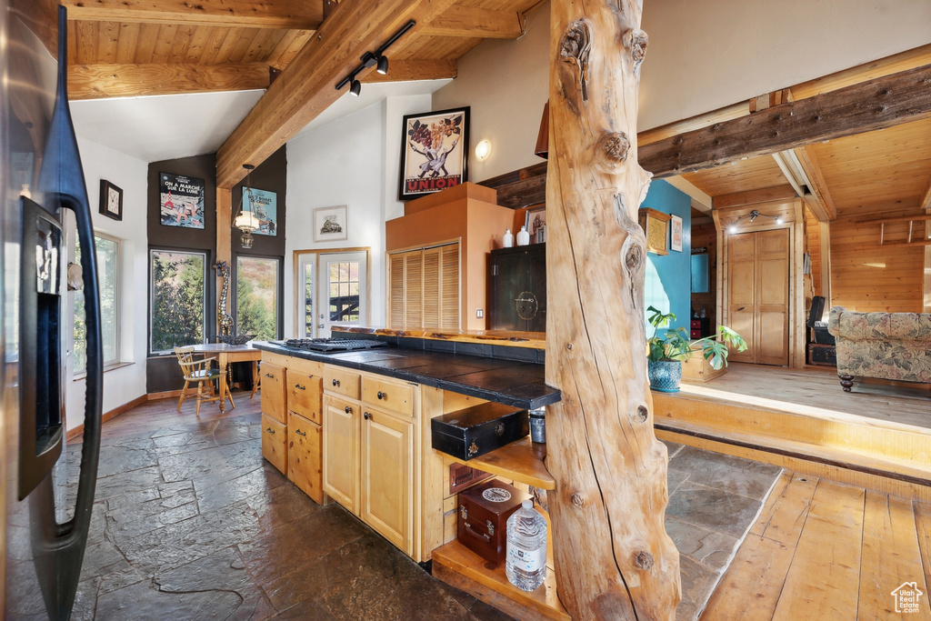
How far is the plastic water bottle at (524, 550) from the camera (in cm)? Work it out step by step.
Endpoints: (527, 499), (525, 591)
Real span ≈ 36.4 cm
Span in the image = √((527 − 525)² + (591 − 499)²) = 92 px
Focal length ≈ 400 px
Depth = focal length × real span / span in the image = 400 × 36.4 / 92 = 158.3 cm
